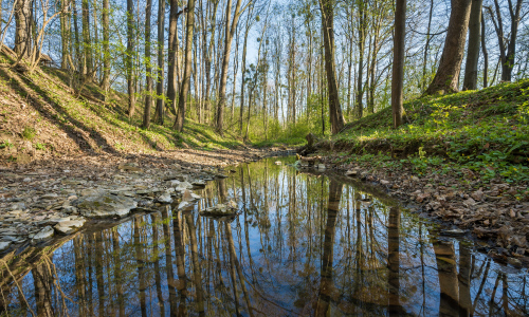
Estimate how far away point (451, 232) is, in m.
2.38
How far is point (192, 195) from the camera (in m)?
4.00
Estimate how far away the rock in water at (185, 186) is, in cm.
492.2
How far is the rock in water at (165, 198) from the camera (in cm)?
392.4
